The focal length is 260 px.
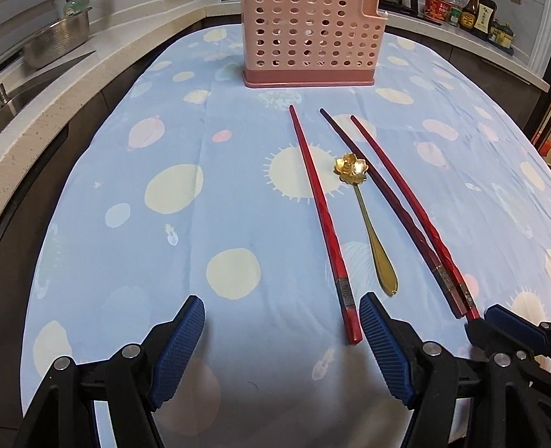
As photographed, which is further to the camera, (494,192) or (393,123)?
(393,123)

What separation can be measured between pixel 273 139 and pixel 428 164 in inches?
6.01

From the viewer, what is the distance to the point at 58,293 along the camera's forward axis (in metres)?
0.145

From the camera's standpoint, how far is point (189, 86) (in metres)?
0.309

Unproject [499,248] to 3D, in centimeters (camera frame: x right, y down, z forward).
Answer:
(19.4, 2.1, 16.7)

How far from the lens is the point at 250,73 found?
0.963 ft

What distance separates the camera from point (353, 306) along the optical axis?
145 millimetres

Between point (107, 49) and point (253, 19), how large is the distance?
319mm

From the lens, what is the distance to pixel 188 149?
0.756 feet

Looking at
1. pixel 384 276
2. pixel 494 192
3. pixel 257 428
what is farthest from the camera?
pixel 494 192

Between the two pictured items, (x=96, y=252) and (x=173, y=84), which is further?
(x=173, y=84)

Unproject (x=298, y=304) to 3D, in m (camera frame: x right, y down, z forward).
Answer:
(0.014, 0.047, 0.148)

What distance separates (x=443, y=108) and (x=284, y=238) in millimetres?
325

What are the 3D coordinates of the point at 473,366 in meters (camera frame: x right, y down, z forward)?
(0.071, 0.051, 0.065)

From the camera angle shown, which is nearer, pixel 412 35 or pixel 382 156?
pixel 382 156

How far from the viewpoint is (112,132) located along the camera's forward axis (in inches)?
10.04

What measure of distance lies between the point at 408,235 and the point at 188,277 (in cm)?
15.6

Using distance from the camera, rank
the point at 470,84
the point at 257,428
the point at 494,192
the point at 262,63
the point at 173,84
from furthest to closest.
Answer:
the point at 470,84
the point at 173,84
the point at 262,63
the point at 494,192
the point at 257,428

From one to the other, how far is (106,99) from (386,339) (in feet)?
1.554

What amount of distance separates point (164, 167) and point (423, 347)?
0.744ft

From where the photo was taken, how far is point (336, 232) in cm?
17.8

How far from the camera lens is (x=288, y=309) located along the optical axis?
147 mm

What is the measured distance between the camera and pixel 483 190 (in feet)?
0.680
